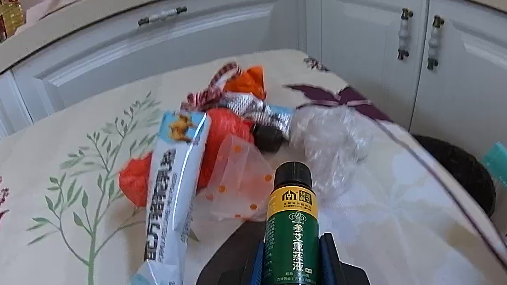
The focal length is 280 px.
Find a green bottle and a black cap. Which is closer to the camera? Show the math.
Green bottle: pixel (291, 273), depth: about 10.0 cm
Black cap: pixel (296, 174), depth: about 13.7 cm
Comparison: 10.0 < 13.7
Closer: green bottle
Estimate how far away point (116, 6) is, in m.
0.439
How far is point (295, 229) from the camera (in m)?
0.113
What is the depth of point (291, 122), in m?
0.200
